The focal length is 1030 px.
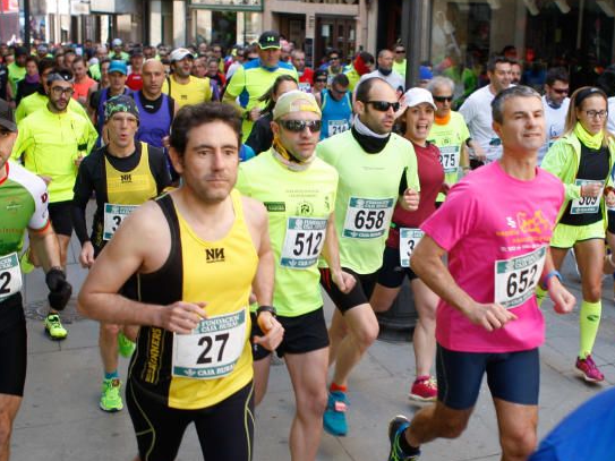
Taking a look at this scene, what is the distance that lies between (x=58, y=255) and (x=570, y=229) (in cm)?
377

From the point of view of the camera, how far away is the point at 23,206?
185 inches

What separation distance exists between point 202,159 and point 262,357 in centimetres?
138

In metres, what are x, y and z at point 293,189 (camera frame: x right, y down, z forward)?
(-0.06, -0.20, 5.02)

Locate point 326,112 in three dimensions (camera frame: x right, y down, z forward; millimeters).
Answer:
(223, -1344, 11844)

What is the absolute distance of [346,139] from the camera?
585 centimetres

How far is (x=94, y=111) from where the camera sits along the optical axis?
1480cm

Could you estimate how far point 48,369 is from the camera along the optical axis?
283 inches

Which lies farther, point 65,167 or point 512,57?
point 512,57

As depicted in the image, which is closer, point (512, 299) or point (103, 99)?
point (512, 299)

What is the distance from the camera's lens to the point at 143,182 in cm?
662

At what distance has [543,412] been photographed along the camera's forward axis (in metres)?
6.25

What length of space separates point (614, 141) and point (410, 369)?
7.53 ft

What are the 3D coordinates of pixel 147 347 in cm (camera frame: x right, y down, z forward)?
(-58, 43, 381)

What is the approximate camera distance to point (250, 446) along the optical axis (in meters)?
3.83

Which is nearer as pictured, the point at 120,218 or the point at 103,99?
the point at 120,218

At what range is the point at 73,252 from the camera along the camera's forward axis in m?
11.1

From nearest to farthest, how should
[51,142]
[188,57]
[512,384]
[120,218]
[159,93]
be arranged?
1. [512,384]
2. [120,218]
3. [51,142]
4. [159,93]
5. [188,57]

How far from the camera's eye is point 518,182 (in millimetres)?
4466

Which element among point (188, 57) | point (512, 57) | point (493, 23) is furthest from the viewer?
point (493, 23)

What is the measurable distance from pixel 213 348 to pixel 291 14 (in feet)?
99.2

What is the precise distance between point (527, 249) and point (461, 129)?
14.3ft

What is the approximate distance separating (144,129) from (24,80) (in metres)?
8.01
